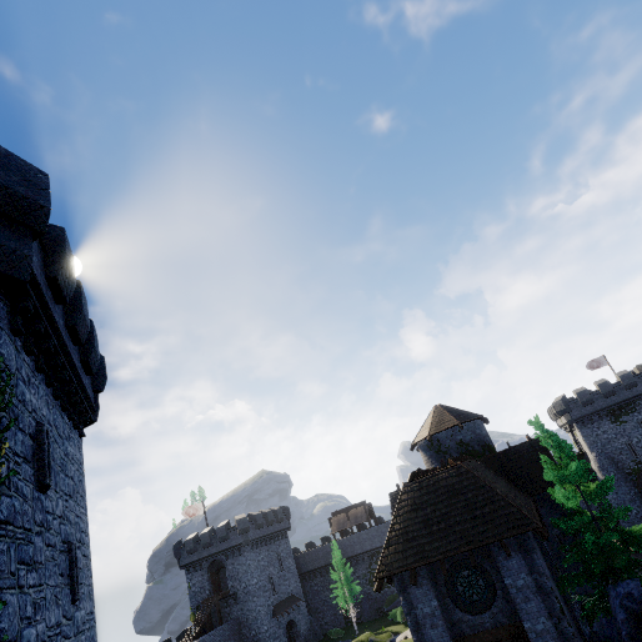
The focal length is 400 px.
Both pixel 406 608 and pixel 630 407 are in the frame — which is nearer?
pixel 406 608

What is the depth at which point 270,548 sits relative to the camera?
169ft

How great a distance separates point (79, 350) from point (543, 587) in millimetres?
19580

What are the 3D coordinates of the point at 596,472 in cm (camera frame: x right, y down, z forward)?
(3282, 1811, 4398)

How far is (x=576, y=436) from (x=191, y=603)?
5262 cm

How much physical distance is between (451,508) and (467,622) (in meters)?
4.16

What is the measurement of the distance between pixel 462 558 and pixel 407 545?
2297 millimetres

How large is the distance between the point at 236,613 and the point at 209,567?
21.1ft

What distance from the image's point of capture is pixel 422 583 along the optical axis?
613 inches

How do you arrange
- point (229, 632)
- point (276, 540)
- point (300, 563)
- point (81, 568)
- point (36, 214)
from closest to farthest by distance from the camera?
point (36, 214) → point (81, 568) → point (229, 632) → point (276, 540) → point (300, 563)

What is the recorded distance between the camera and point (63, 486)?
12.0 m

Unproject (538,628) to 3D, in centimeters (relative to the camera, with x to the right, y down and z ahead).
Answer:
(805, 1135, 1346)

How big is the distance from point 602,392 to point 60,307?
53.0 meters

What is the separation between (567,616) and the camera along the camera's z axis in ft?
44.5

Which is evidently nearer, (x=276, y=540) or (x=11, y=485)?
(x=11, y=485)

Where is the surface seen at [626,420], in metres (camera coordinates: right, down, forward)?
(35.95, 11.75, 43.52)

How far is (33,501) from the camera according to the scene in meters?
9.03

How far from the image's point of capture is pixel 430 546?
625 inches

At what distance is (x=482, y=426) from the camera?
2914 centimetres

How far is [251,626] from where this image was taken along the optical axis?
44.7 meters

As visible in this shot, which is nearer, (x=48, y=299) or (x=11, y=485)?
(x=11, y=485)

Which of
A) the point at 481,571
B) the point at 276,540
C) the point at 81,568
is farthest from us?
the point at 276,540

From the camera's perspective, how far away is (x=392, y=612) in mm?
44526
